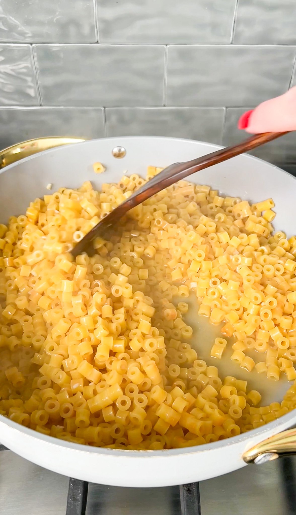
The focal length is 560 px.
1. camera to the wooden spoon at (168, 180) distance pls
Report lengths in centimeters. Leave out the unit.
52.4
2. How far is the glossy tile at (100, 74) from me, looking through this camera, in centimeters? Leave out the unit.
60.1
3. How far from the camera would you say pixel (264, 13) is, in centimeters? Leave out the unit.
56.9
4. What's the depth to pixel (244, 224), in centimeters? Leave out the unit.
59.9
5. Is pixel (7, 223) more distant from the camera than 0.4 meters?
yes
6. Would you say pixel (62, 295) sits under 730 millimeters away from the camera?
yes
